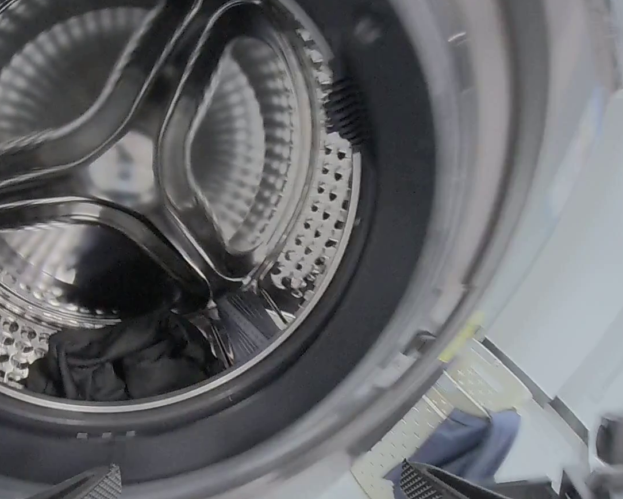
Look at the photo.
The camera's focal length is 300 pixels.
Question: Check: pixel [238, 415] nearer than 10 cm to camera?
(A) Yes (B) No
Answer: B

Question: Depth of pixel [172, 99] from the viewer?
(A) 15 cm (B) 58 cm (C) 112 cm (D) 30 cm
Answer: D

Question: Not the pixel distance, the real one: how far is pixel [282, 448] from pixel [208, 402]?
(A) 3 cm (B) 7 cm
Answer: B

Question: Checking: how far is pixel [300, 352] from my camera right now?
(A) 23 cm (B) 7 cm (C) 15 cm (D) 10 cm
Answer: A

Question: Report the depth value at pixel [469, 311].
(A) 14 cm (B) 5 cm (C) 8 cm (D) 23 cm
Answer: D

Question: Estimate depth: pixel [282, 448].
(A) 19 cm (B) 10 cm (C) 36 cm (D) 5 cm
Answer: A

